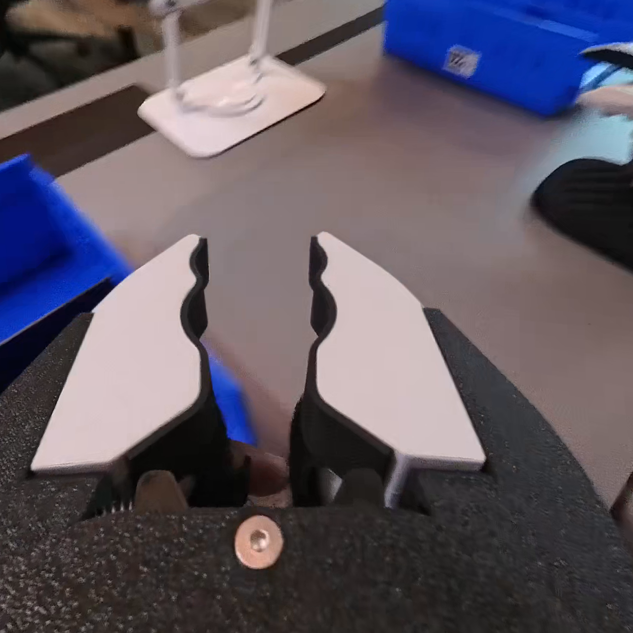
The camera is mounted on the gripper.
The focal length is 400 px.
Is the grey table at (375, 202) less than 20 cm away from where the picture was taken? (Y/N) N
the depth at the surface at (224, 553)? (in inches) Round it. 2 in
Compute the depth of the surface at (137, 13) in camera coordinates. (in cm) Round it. 32 cm
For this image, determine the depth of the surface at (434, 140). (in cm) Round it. 49 cm
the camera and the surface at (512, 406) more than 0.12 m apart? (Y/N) N
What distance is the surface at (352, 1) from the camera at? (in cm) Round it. 71 cm
